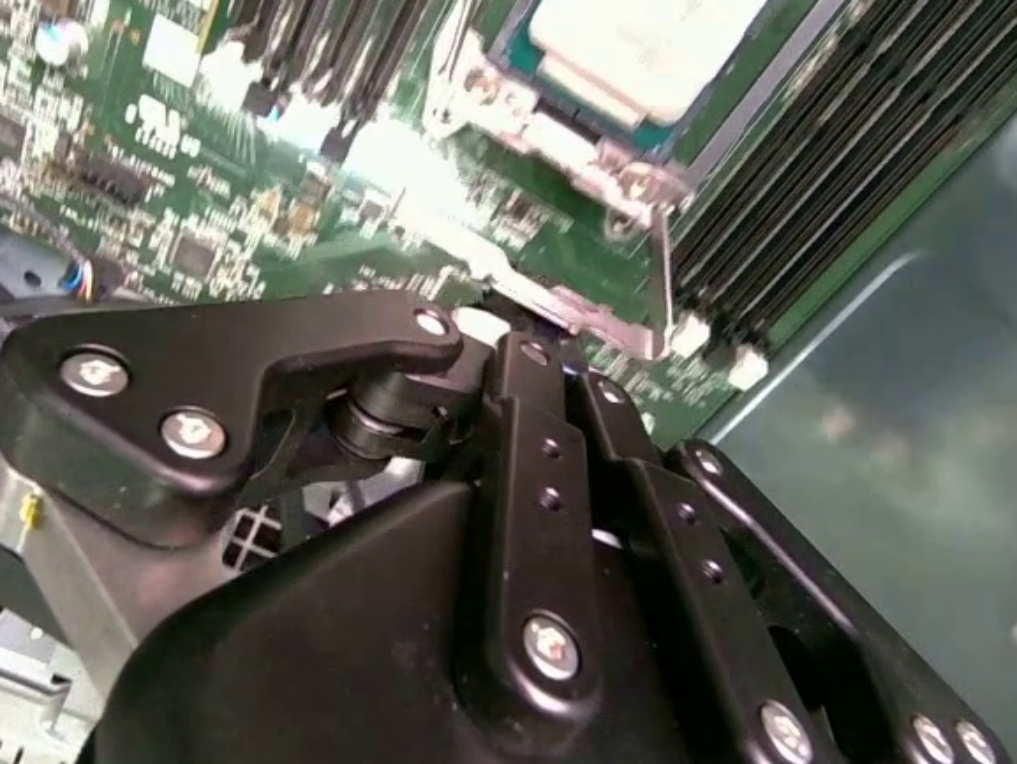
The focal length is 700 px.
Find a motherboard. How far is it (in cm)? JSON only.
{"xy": [638, 147], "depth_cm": 17.4}
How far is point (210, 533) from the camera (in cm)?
7.6
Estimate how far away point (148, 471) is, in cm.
6.7
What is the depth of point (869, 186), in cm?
17.9
